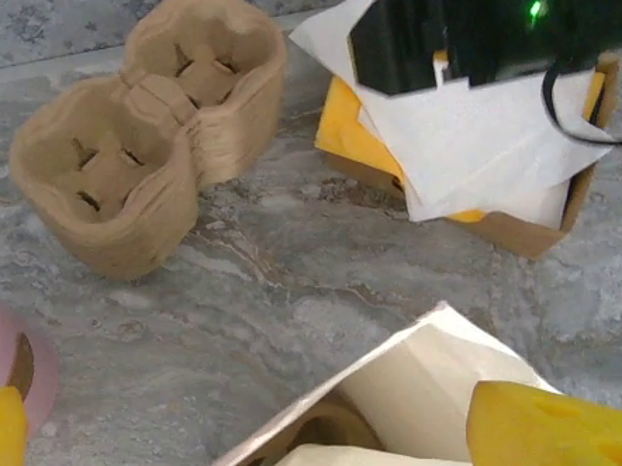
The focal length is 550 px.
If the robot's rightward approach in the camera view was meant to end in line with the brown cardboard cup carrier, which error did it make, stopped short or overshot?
overshot
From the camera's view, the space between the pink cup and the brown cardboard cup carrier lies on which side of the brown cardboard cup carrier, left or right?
left
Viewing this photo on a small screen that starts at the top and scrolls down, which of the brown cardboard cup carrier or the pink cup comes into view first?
the brown cardboard cup carrier
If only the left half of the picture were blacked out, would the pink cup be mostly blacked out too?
yes
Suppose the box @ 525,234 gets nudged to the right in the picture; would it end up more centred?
no
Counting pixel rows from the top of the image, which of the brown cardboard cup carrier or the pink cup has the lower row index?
the brown cardboard cup carrier
